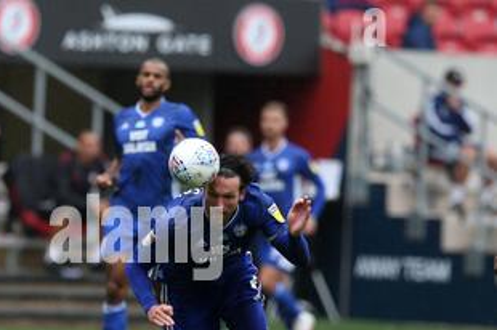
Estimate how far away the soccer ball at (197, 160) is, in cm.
1054.7
